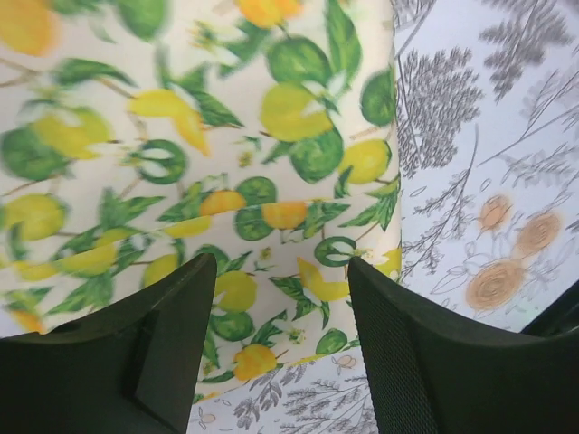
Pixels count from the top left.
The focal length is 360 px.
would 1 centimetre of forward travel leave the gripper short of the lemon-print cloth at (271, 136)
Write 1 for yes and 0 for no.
1

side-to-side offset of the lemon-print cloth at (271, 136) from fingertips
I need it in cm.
0.3 centimetres to the left.

